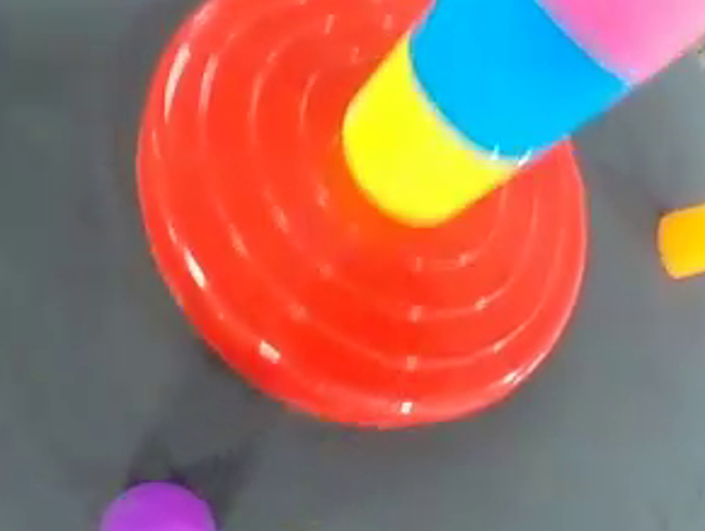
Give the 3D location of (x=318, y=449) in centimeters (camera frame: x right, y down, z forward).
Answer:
(-1.0, 6.0, 16.1)

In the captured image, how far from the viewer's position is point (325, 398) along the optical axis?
144 mm

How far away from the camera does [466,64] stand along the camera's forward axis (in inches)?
3.99

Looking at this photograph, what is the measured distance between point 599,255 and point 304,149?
153 mm

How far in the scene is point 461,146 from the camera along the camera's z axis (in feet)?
0.40

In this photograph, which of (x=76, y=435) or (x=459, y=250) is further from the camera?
(x=459, y=250)

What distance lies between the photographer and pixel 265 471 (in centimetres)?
15.4

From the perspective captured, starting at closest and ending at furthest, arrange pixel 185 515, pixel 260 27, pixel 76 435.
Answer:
pixel 185 515 → pixel 76 435 → pixel 260 27

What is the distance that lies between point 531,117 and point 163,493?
12.6 cm

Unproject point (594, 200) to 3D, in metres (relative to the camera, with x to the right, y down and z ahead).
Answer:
(0.121, -0.036, 0.231)

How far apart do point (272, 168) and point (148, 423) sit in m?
0.09

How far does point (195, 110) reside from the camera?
145 millimetres

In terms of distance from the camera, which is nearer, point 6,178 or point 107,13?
point 6,178

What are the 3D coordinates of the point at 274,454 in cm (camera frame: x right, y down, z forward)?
(-2.3, 6.1, 15.6)

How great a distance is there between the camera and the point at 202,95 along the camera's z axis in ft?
0.48

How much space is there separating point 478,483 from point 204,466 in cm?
10.4

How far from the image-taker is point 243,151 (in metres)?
0.15

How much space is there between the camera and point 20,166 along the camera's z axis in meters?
0.14

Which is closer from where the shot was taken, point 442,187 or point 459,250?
point 442,187

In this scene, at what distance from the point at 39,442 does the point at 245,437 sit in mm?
67

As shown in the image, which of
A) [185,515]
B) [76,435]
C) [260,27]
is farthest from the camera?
[260,27]

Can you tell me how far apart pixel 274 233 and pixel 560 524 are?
0.17 metres

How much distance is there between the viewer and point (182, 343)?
152mm
